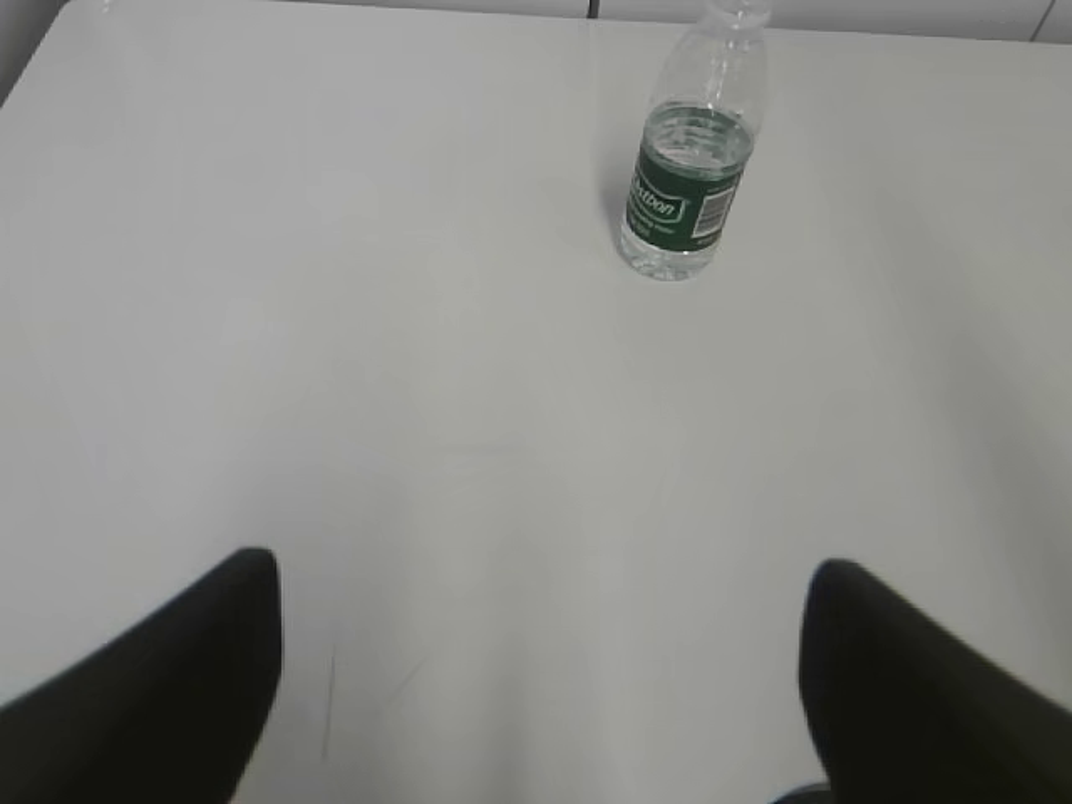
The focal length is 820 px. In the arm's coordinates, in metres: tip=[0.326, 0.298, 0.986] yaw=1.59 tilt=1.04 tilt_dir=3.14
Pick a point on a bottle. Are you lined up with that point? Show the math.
Bottle: at (709, 101)
Where the gripper would land, going straight down: below the image
Error right in the image ≈ 0.085 m
Error up in the image ≈ 0.306 m
Image right, in the arm's axes = (cos(yaw), sin(yaw)) = (cos(1.59), sin(1.59)) = (-0.019, 1.000)
Image up, in the arm's axes = (-sin(yaw), cos(yaw)) = (-1.000, -0.019)
Move = error right × image right + error up × image up = 0.085 × (-0.019, 1.000) + 0.306 × (-1.000, -0.019) = (-0.308, 0.079) m
Goal = tip + move = (0.326, 0.298) + (-0.308, 0.079) = (0.018, 0.377) m
Distance to move = √((-0.308)² + 0.079²) = 0.318 m
Lined up (within 0.02 m)? 0.318 ≥ 0.02, so no
